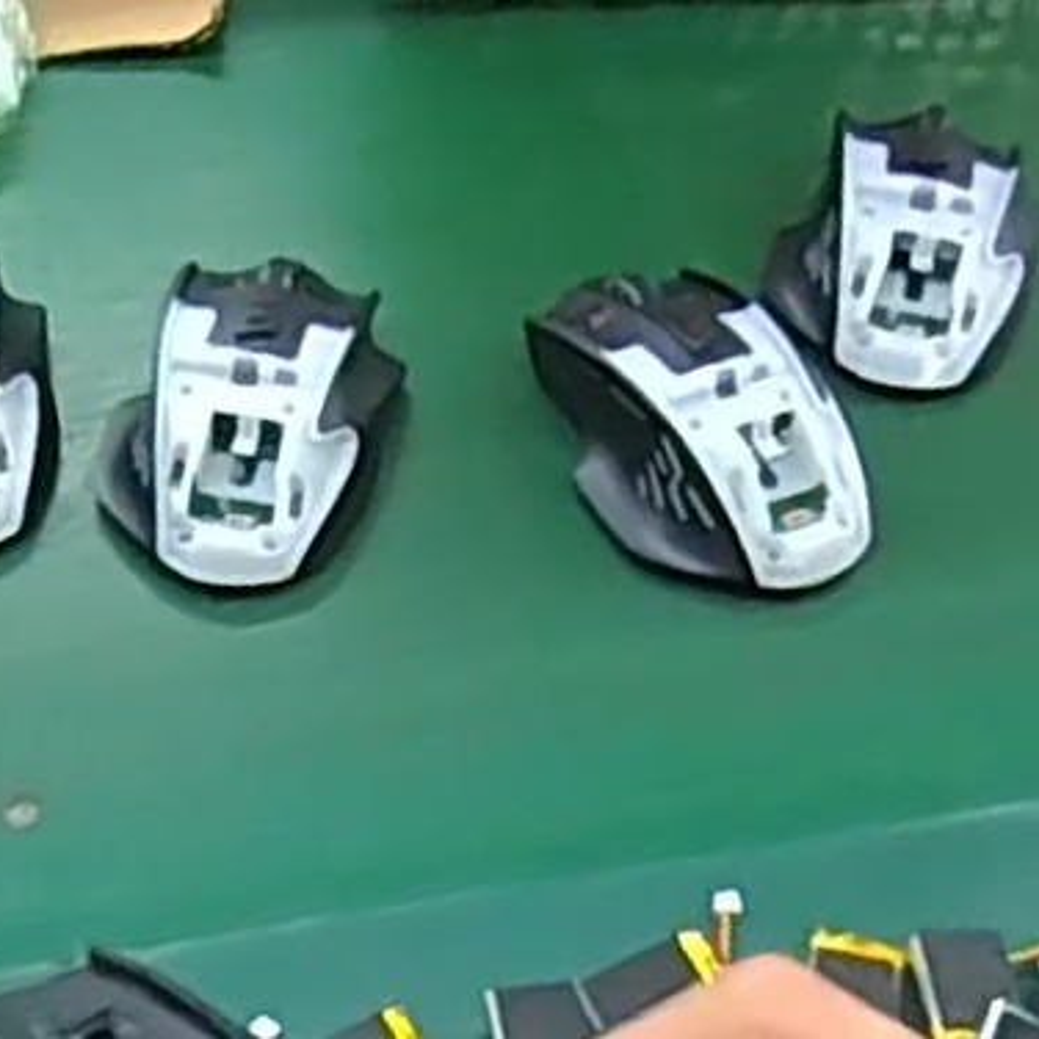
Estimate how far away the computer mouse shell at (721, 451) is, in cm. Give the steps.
Edge pixels: (525, 323), (865, 555)
Real size ~ 11.5 cm
Size in pixels = sqrt((865 - 525)**2 + (555 - 323)**2) = 412 px
Focal length ~ 1940 px
Distance = focal length * real size / size in pixels = 1940 * 11.5 / 412 = 54.2 cm
